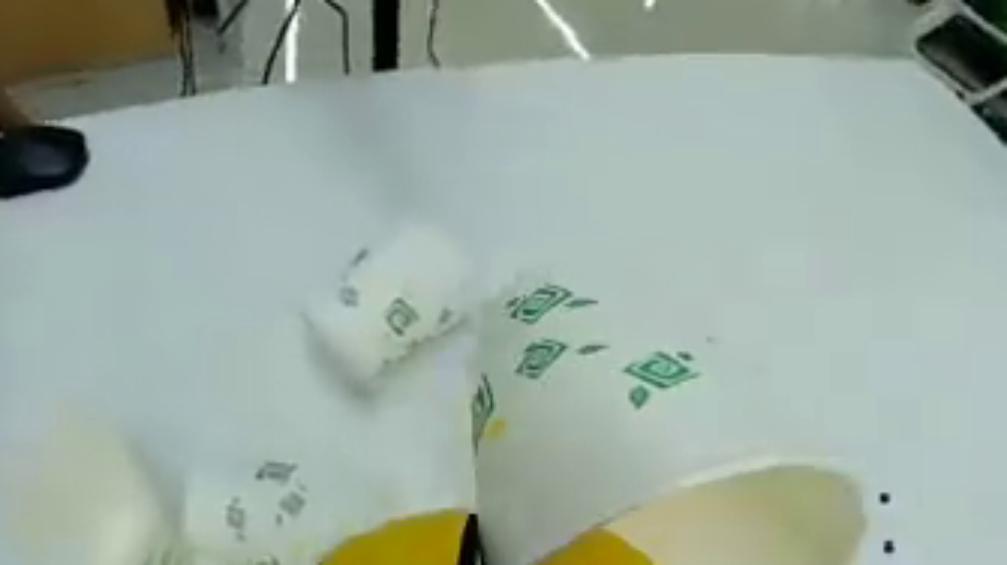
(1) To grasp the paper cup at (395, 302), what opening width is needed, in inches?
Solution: 2.3 inches.
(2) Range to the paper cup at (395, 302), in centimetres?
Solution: 32.0 centimetres.
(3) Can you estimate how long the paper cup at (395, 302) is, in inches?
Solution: 3.4 inches.
